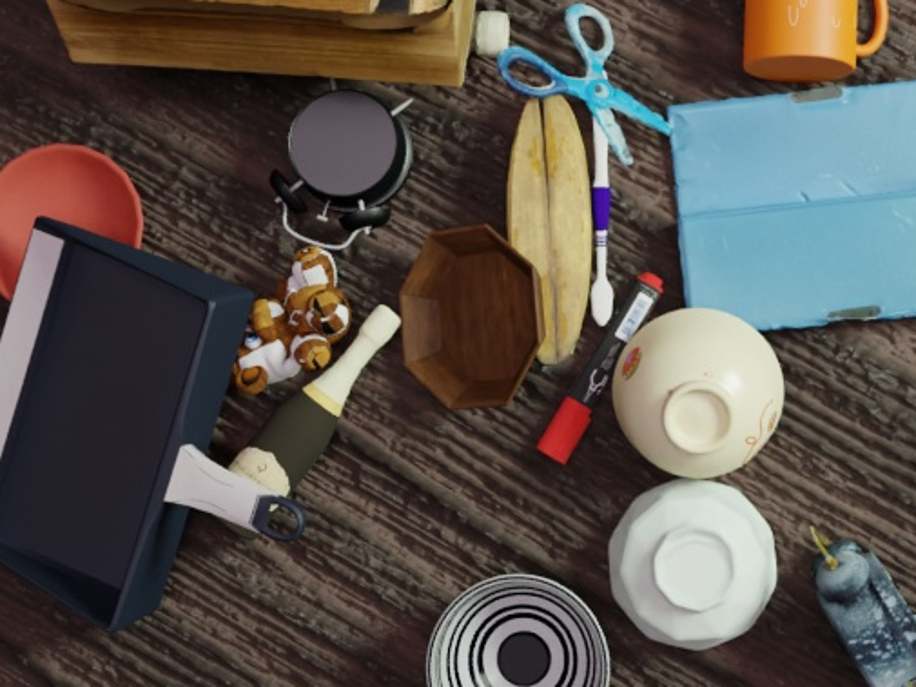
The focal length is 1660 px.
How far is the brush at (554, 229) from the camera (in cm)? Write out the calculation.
Edges: (549, 97), (549, 365)
Actual span across the view ~ 18.9 cm
Span in pixels = 365 - 97 = 268 px
Depth = focal length * actual span / span in pixels = 1660 * 18.9 / 268 = 117.1 cm
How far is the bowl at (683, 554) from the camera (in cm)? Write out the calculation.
Edges: (690, 479), (690, 649)
Actual span across the view ~ 11.5 cm
Span in pixels = 649 - 479 = 170 px
Depth = focal length * actual span / span in pixels = 1660 * 11.5 / 170 = 112.3 cm
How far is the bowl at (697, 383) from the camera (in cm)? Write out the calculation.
Edges: (611, 393), (784, 393)
Actual span across the view ~ 11.6 cm
Span in pixels = 784 - 611 = 173 px
Depth = focal length * actual span / span in pixels = 1660 * 11.6 / 173 = 111.3 cm
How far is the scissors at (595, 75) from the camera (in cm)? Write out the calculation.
Edges: (578, 3), (661, 133)
Actual span across the view ~ 10.9 cm
Span in pixels = sqrt((661 - 578)**2 + (133 - 3)**2) = 154 px
Depth = focal length * actual span / span in pixels = 1660 * 10.9 / 154 = 117.5 cm
